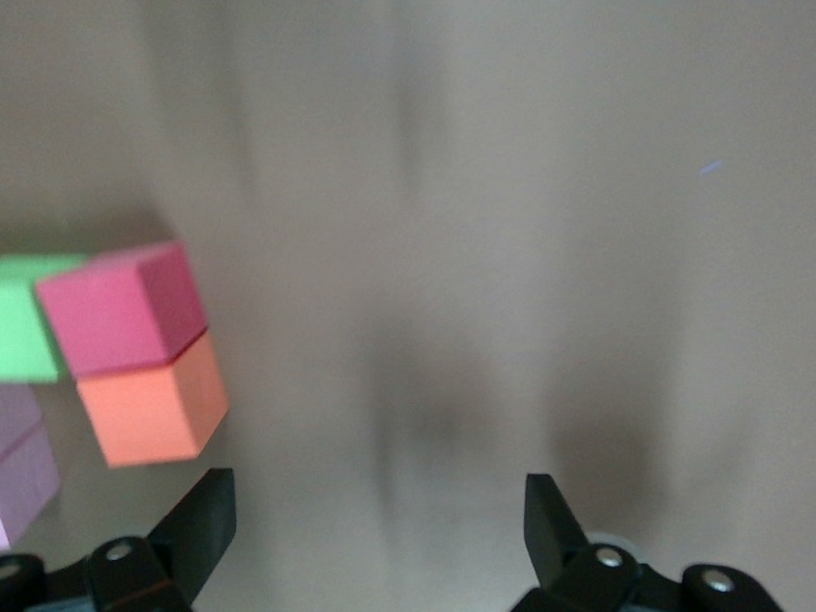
If I put my fingers on the left side of the orange block seen at <154, 415>, from the camera's view, are they between the orange block seen at <154, 415> and the green block seen at <29, 349>? Yes
Camera's view: is leftward or rightward the way to push the green block seen at <29, 349> so it ends up touching the orange block seen at <154, 415>? Rightward
